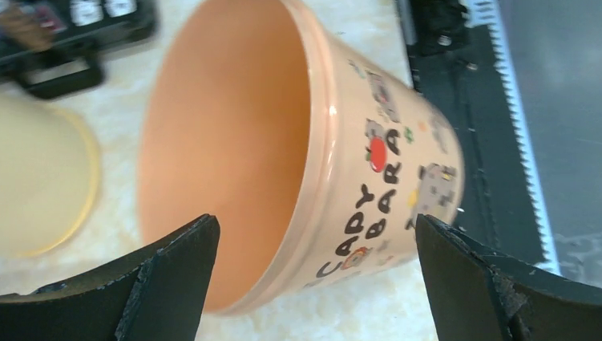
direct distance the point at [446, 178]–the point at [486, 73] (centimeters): 25.6
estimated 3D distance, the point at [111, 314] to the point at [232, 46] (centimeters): 25.3
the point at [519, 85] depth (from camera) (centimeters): 45.6
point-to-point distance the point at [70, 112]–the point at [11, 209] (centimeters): 20.1
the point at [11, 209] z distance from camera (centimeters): 42.4
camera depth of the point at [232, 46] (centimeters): 28.8
